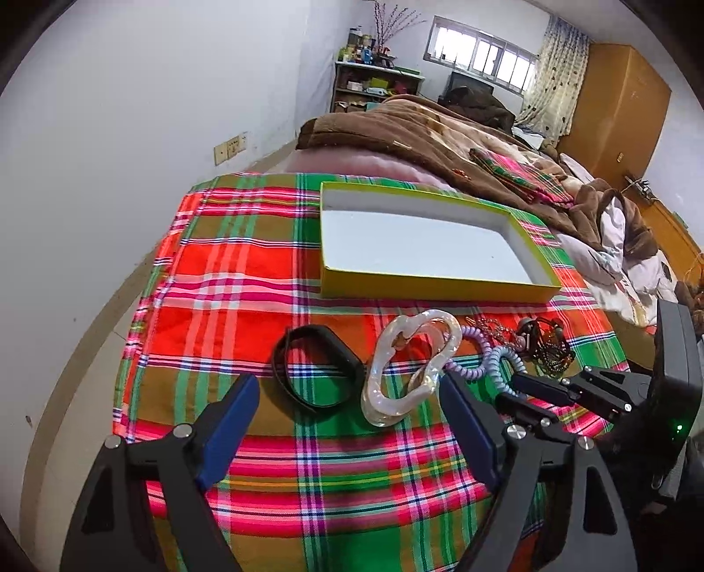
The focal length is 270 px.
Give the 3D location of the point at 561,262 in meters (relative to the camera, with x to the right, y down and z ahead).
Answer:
(0.356, -0.068, 0.344)

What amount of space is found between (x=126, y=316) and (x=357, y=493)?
957mm

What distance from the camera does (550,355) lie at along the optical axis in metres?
0.216

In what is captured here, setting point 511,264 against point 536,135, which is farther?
point 536,135

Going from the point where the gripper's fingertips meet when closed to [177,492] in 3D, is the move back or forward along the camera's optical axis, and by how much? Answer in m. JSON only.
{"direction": "back", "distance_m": 0.085}

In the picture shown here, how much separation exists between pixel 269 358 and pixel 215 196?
0.240 meters

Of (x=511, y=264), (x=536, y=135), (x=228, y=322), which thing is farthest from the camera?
(x=536, y=135)

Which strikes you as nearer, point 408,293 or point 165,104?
point 408,293

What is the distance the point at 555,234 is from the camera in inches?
20.36

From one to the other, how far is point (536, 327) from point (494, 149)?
41.72 inches

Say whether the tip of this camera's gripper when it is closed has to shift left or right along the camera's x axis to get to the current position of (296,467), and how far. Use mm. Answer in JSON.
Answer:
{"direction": "left", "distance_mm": 31}

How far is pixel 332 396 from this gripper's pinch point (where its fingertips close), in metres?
0.054

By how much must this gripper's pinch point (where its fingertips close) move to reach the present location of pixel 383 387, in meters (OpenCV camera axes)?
(0.026, 0.025, 0.054)

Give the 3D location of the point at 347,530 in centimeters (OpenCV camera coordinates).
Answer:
(0.0, 13.2, 11.6)

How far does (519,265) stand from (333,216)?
0.249m

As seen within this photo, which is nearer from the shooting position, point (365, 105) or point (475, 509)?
point (475, 509)

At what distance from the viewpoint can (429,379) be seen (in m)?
0.152

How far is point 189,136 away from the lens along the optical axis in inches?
29.06

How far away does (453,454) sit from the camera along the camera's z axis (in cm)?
15.6

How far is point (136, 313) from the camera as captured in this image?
0.186 m

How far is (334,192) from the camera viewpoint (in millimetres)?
302

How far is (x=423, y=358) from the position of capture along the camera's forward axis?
7.99 inches

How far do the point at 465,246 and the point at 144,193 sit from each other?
3.069ft

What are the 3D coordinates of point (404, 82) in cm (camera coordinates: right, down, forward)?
(46.2, -179.6, 163.9)

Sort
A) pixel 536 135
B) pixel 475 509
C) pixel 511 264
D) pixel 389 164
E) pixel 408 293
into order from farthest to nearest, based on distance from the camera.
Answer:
pixel 536 135
pixel 389 164
pixel 511 264
pixel 408 293
pixel 475 509

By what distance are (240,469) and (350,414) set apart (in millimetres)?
81

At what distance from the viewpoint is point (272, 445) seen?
5.77 inches
